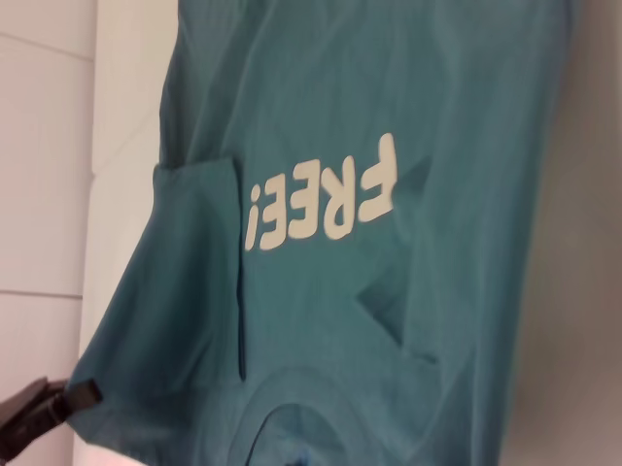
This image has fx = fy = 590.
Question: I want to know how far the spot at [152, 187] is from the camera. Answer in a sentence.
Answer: The spot at [152, 187] lies at roughly 0.667 metres from the camera.

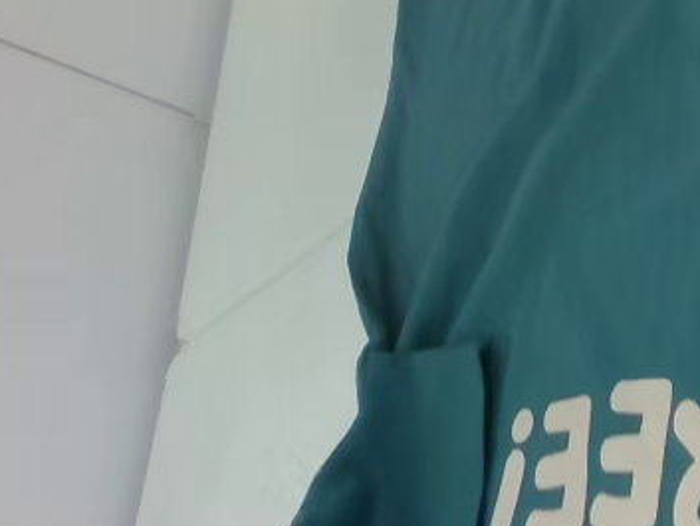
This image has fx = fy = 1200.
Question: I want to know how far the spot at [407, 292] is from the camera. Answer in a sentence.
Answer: The spot at [407, 292] lies at roughly 0.574 metres from the camera.

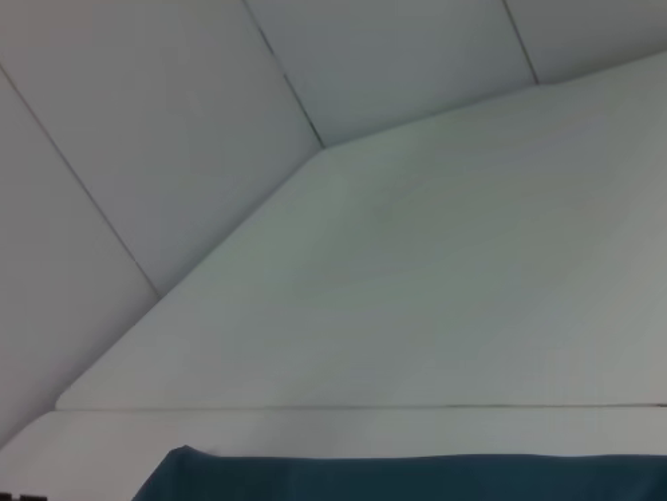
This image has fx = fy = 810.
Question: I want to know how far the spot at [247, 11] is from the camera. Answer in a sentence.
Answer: The spot at [247, 11] lies at roughly 1.289 metres from the camera.

